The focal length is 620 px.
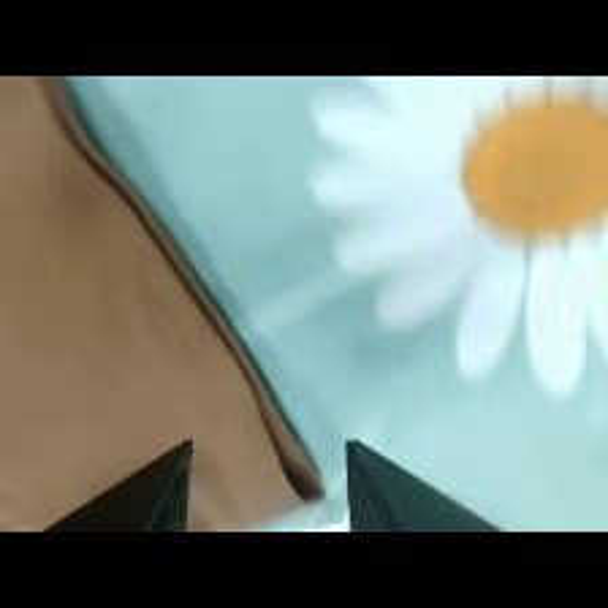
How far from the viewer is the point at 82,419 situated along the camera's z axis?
25.5 centimetres

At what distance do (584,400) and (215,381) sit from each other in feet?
0.408

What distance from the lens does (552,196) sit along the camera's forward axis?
0.502 ft

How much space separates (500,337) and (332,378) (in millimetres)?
57

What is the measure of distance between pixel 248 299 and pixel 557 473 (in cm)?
11.0

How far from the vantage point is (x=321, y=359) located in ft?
0.683

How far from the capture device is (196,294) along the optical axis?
0.220 meters

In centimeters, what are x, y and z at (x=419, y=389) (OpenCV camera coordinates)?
(4.9, 1.6, 19.7)

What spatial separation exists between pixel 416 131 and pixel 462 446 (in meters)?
0.099

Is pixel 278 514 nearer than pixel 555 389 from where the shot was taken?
No

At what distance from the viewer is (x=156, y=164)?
204 mm

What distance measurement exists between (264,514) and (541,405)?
0.393 feet

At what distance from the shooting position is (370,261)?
0.184 m

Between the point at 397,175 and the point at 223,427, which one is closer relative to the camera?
the point at 397,175

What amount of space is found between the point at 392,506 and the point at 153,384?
0.390ft

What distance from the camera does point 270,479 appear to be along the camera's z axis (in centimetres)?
24.6

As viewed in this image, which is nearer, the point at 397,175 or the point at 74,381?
the point at 397,175

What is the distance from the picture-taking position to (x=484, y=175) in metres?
0.158

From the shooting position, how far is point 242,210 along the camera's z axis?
197 millimetres

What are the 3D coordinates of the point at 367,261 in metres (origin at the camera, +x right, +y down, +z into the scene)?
(0.031, -0.023, 0.184)

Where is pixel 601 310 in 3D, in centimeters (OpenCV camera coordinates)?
(8.6, -0.7, 16.0)
